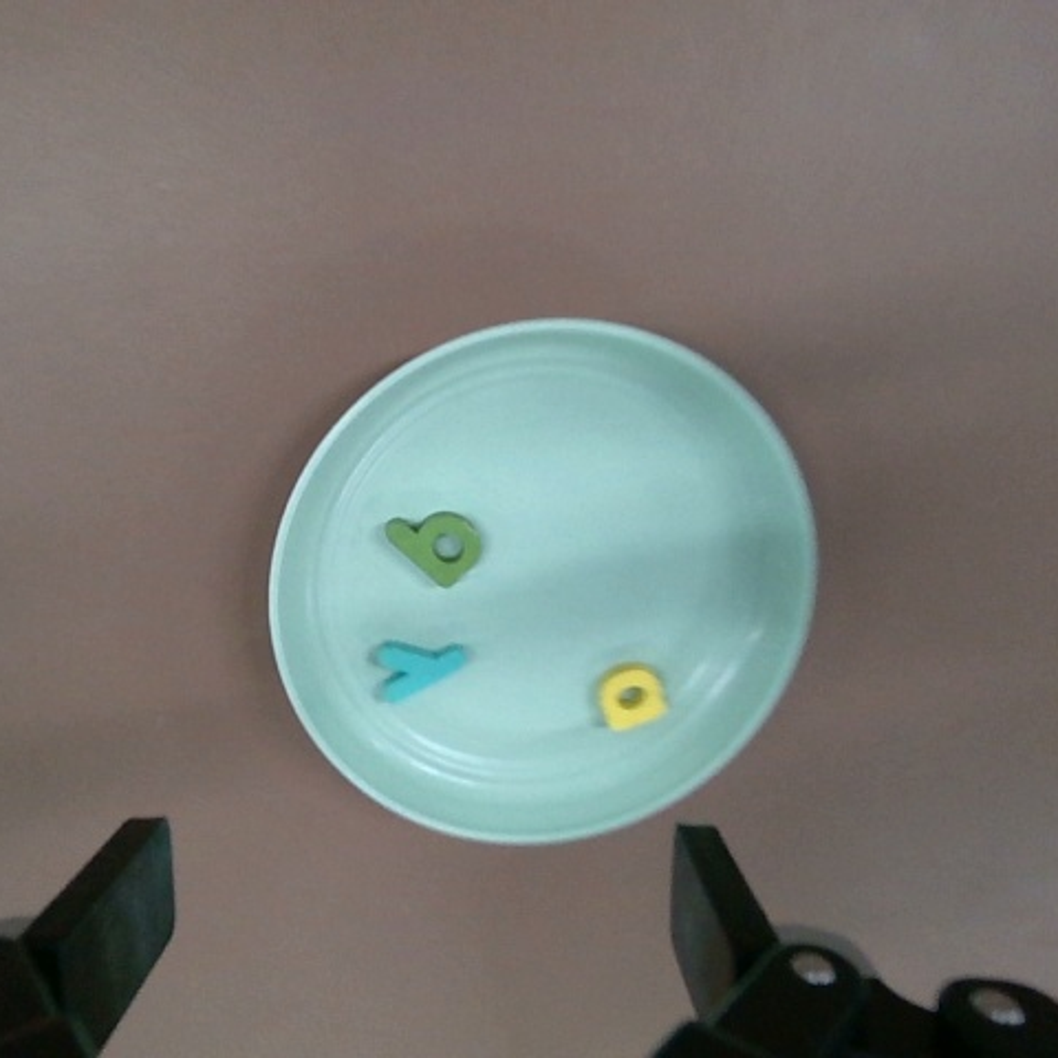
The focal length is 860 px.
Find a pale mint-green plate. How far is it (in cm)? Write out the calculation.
Pixel: (635, 501)
Edges: (272, 580), (814, 580)
Size in pixels = 814 − 272 = 542 px
Physical size ≈ 19.6 cm
Depth = focal length × physical size / size in pixels = 860 × 19.6 / 542 = 31.1 cm
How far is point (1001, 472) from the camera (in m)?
0.342
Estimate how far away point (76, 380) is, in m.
0.289
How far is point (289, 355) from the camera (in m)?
0.296
